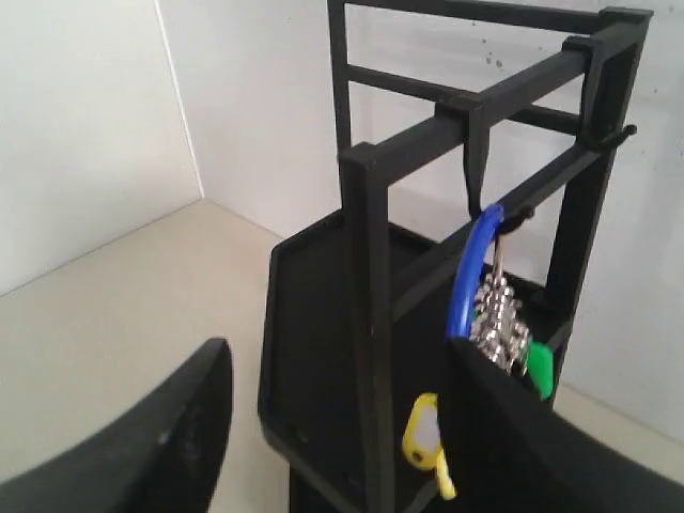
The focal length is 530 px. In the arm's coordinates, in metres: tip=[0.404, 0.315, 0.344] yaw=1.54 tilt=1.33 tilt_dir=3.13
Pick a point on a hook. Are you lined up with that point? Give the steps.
Hook: at (515, 219)
Where the gripper would land, going straight down: below the image
Error right in the image ≈ 0.072 m
Error up in the image ≈ 0.102 m
Image right, in the arm's axes = (cos(yaw), sin(yaw)) = (cos(1.54), sin(1.54)) = (0.031, 1.000)
Image up, in the arm's axes = (-sin(yaw), cos(yaw)) = (-1.000, 0.031)
Move = error right · image right + error up · image up = 0.072 · (0.031, 1.000) + 0.102 · (-1.000, 0.031) = (-0.100, 0.075) m
Target = tip + move = (0.404, 0.315) + (-0.100, 0.075) = (0.304, 0.390) m
Length of the move = √((-0.100)² + 0.075²) = 0.125 m
Lined up (within 0.02 m)? 0.125 ≥ 0.02, so no
